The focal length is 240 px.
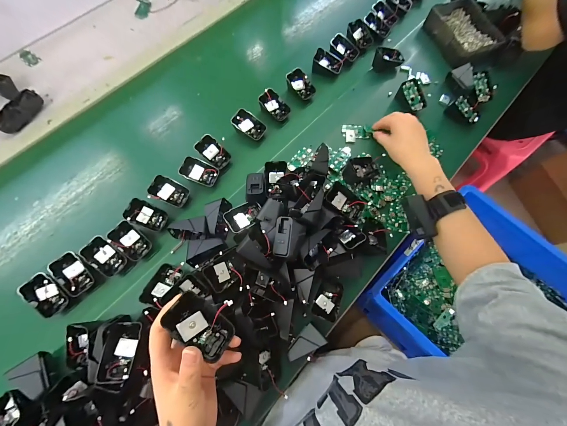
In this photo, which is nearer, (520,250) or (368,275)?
(368,275)

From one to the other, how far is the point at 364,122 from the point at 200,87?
0.431 meters

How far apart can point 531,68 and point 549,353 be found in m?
0.738

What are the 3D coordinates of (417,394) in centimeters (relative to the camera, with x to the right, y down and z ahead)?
(11.9, 16.1, 21.6)

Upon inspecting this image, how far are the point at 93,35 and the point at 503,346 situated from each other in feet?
3.404

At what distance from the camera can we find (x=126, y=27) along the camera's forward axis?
65.7cm

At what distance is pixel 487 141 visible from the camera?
34.50 inches

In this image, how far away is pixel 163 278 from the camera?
1.360ft

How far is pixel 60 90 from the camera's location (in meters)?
0.590

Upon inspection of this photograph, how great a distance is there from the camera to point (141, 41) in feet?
2.101

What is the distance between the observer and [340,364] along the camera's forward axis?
13.01 inches

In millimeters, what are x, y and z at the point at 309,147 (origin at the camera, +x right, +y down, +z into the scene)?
(55, -138, 518)

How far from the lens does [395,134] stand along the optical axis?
0.452 meters

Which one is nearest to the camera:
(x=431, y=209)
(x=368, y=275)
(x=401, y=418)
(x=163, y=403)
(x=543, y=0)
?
(x=401, y=418)

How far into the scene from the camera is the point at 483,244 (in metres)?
0.353

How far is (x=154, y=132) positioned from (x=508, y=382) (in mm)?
779

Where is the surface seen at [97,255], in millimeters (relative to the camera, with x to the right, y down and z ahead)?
(-323, 73, 424)

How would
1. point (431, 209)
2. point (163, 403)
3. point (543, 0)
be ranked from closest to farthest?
point (163, 403), point (431, 209), point (543, 0)

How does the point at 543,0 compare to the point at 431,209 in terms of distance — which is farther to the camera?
the point at 543,0

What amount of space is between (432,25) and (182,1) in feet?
2.217

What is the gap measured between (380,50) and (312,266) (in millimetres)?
523

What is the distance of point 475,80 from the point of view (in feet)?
1.814

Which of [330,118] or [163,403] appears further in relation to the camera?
[330,118]
